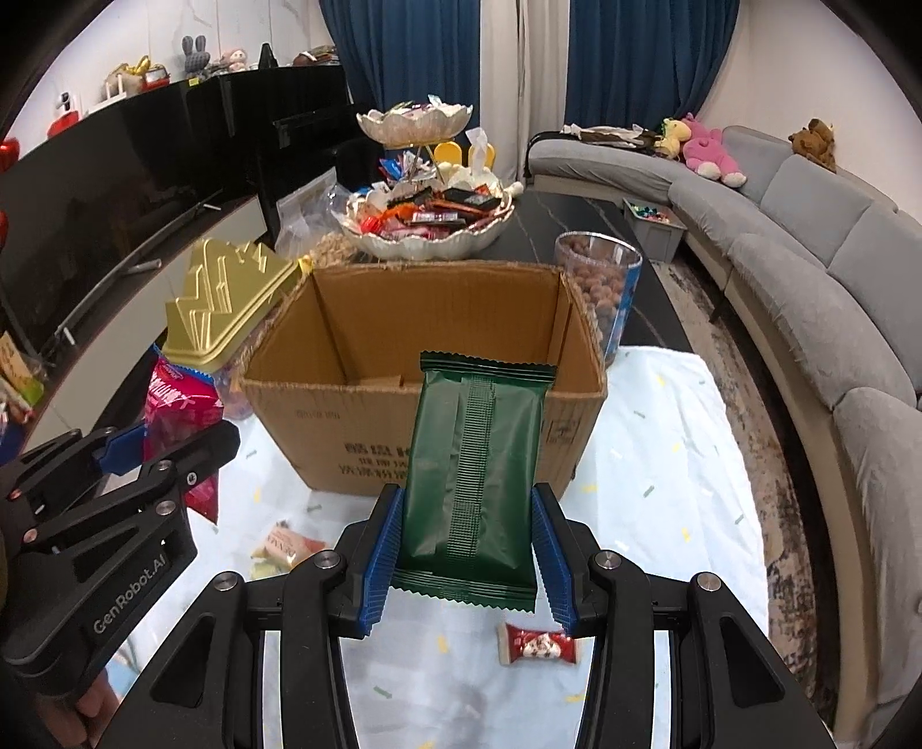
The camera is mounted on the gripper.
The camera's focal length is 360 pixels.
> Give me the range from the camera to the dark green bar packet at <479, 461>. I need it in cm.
about 11.9 centimetres
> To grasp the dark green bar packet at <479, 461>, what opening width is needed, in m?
about 0.043 metres
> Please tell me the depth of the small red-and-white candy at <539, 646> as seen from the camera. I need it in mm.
about 205 millimetres
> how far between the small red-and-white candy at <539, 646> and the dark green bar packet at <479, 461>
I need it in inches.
about 7.2 inches
